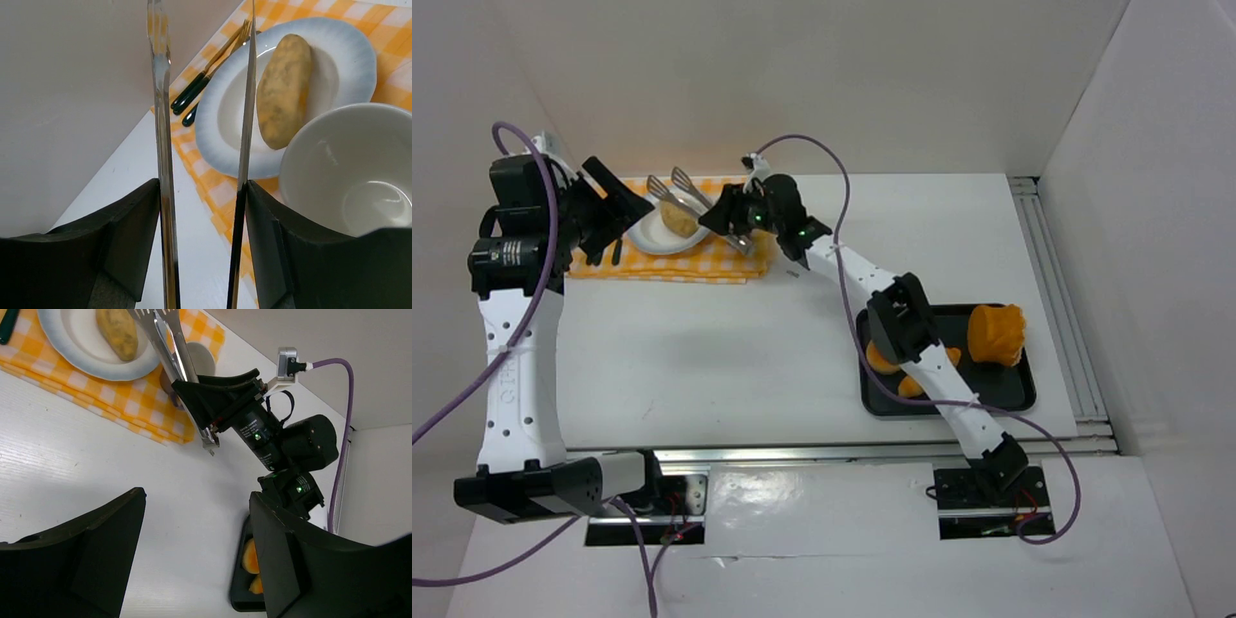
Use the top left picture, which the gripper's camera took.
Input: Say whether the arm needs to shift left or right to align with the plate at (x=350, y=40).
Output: Right.
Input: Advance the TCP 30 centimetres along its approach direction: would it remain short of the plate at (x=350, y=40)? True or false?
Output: False.
